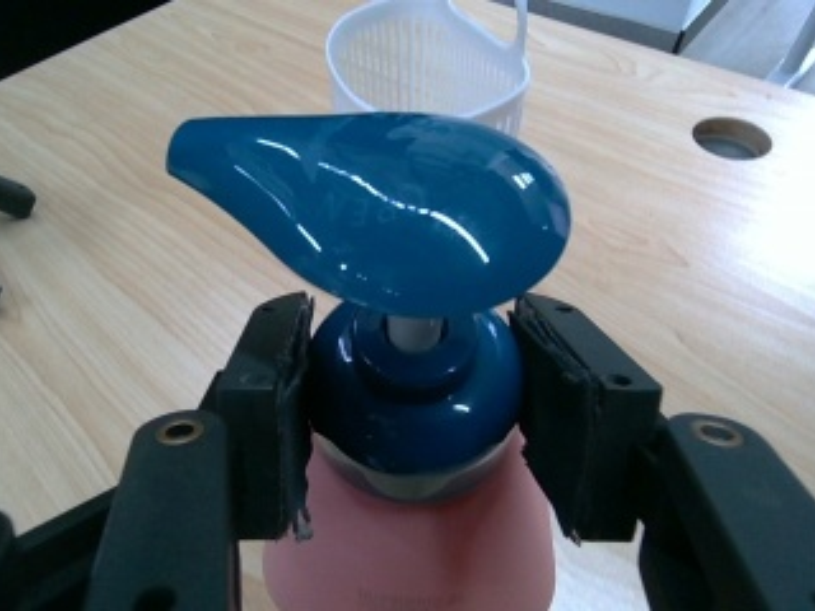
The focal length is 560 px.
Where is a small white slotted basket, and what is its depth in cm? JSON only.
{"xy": [413, 59], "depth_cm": 37.0}
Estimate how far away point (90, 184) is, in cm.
41.2
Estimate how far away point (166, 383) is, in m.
0.297
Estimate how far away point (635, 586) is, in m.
0.219
